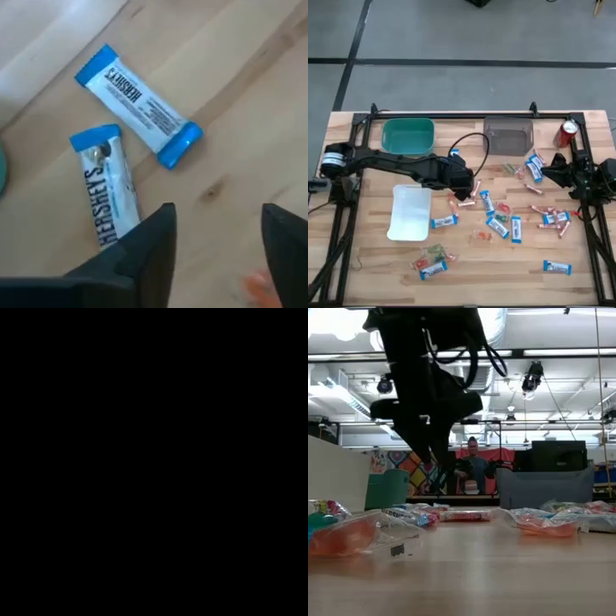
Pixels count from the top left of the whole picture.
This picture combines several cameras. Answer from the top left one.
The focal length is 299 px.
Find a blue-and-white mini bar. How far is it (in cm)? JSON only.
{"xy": [109, 192], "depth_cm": 19.1}
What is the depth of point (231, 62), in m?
0.202
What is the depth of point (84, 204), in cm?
20.3
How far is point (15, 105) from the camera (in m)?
0.222
